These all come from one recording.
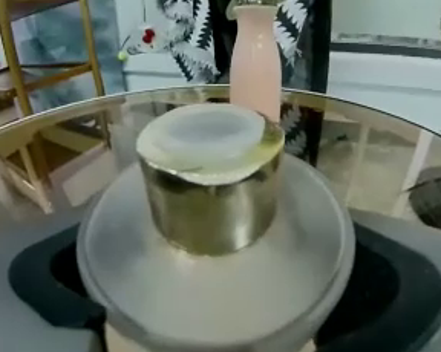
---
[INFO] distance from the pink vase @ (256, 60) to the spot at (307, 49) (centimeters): 43.8
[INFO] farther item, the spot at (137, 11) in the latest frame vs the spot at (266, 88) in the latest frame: spot at (137, 11) in the latest frame
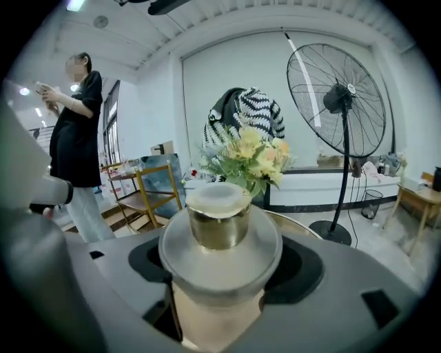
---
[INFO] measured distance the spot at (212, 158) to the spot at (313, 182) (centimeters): 115.1
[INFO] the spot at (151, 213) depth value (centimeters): 51.2
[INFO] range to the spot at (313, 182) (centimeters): 86.4
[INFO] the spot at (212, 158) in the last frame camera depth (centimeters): 29.4
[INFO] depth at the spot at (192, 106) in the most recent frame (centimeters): 136.8
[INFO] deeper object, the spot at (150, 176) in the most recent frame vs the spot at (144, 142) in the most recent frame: spot at (144, 142) in the most recent frame
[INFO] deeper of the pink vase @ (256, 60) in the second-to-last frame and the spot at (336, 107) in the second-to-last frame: spot at (336, 107) in the second-to-last frame
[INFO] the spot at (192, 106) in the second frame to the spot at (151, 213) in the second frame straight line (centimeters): 152.4
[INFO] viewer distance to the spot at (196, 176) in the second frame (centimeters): 144.7
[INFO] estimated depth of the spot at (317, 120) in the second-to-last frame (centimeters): 27.5
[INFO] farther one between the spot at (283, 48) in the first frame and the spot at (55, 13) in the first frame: spot at (55, 13) in the first frame
